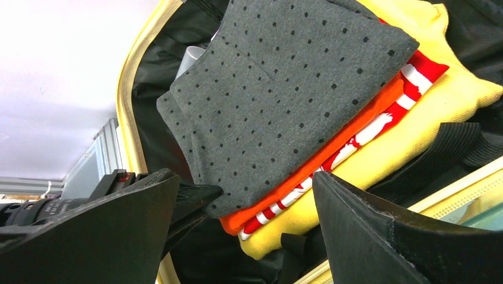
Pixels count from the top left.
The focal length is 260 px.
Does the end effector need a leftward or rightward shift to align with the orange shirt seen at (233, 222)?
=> Left.
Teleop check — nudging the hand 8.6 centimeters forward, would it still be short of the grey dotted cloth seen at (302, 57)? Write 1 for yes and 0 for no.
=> 1
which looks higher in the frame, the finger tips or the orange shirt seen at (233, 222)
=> The finger tips.
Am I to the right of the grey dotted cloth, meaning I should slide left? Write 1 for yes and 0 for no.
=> 0
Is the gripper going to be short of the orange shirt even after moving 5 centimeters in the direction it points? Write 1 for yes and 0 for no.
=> 0
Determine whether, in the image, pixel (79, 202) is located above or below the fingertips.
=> Below.
